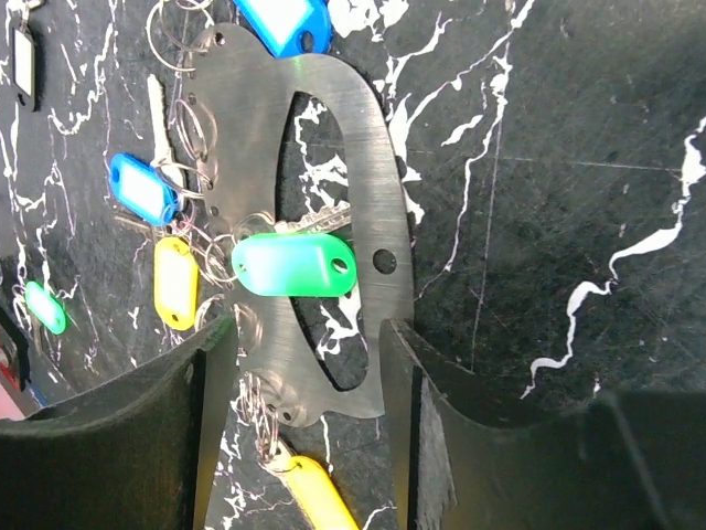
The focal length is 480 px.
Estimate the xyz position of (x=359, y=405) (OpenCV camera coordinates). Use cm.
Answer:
(0.2, 5.1, 17.3)

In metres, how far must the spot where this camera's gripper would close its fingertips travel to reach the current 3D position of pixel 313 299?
0.023

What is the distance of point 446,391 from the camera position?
0.085m

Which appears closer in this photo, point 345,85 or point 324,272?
point 345,85

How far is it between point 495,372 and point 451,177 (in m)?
0.057

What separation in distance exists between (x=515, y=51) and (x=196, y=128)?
11.6 centimetres

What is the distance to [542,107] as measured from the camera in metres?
0.111

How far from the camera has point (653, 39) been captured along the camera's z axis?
96 millimetres

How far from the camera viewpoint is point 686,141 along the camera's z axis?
0.322 ft

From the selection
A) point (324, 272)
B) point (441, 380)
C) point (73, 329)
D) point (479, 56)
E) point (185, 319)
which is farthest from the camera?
point (73, 329)

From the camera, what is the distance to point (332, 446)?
0.190 m

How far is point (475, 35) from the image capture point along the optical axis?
0.114m

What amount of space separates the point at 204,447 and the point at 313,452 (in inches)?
4.03

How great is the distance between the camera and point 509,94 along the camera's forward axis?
0.114m

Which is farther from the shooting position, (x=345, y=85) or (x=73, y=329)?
(x=73, y=329)

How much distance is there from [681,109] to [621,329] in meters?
0.050

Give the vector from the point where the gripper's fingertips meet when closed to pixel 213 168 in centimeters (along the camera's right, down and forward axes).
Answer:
(-3.7, -5.5, 2.8)

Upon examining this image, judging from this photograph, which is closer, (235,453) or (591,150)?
(591,150)

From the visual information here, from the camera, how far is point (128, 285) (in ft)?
0.806

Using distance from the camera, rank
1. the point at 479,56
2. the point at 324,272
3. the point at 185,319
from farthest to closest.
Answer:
the point at 185,319 > the point at 324,272 > the point at 479,56

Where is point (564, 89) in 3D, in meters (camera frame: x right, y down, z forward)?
(0.046, -0.038, 0.107)

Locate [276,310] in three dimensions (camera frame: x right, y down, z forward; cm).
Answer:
(-2.9, 1.7, 17.8)

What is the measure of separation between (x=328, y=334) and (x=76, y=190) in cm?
16.9

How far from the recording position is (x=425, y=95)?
0.410 feet

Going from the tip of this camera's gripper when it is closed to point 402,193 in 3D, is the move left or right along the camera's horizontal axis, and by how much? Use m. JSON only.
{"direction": "right", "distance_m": 0.029}

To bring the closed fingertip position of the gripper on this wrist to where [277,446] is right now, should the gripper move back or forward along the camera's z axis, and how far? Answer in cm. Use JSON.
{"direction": "forward", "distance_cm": 5.6}

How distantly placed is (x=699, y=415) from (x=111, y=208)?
0.811ft
